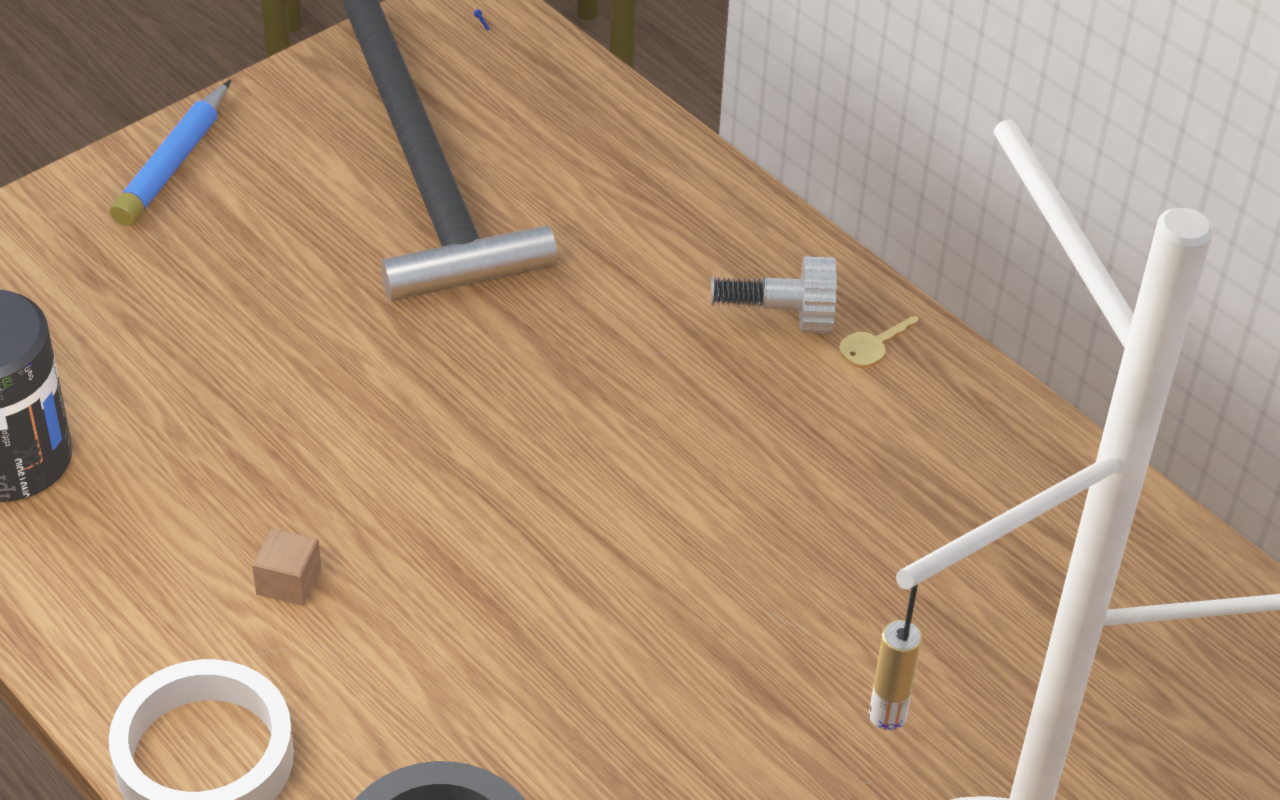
Input: Taking 0.7 m as the threshold, is the surface at <51, 222> beyond it from the camera?
Output: Yes.
Input: Give the depth of the key at <870, 345> relative to the camera. (in metres) Digits only.
Output: 1.55
Input: Estimate, in the real 3D scene, the distance from the key at <870, 345> to the surface at <431, 402>. (in metres) Digits only.
Output: 0.28
Input: how far is the hammer at <436, 184> from the battery at <894, 676> in real life
(in metres) Digits only.
Output: 0.78
Input: For this photo, is the battery at <894, 676> or the hammer at <436, 184> closer to the camera?
Output: battery
